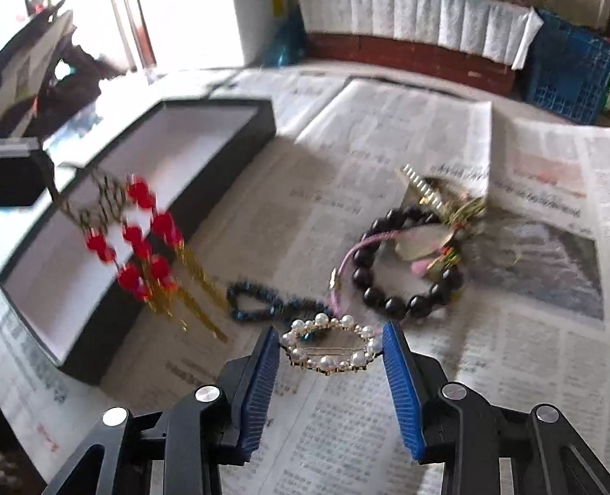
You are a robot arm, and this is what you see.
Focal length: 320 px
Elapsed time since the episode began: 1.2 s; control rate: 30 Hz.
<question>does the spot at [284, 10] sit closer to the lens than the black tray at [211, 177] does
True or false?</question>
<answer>False.</answer>
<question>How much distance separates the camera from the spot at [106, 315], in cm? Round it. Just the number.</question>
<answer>18</answer>
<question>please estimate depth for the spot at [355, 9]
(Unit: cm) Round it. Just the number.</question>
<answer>127</answer>
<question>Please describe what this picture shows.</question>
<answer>A gripper with two blue-padded fingers is positioned at a pearl-studded accessory, with beaded jewellery and a shallow black-edged box lying on a newspaper-covered surface.</answer>
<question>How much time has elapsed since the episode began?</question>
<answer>The elapsed time since the episode began is 1.2 s.</answer>
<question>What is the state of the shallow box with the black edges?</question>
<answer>Open, without a lid on it</answer>
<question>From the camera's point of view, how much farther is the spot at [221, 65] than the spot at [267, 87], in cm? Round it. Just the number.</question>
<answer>126</answer>
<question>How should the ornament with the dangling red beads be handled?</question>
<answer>It should be lifted gently by its metal part so that the hanging strands do not tangle or snag.</answer>
